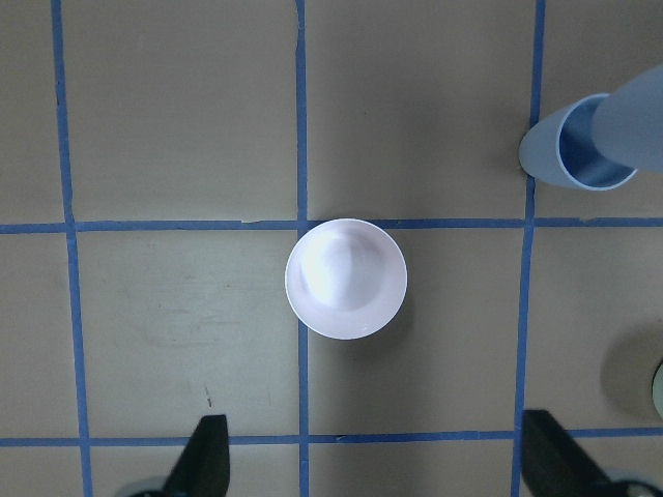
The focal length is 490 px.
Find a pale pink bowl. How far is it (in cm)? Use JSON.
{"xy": [346, 278], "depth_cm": 51.4}
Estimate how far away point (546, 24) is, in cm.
48.0
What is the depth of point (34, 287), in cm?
51.0
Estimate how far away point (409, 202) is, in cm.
50.7
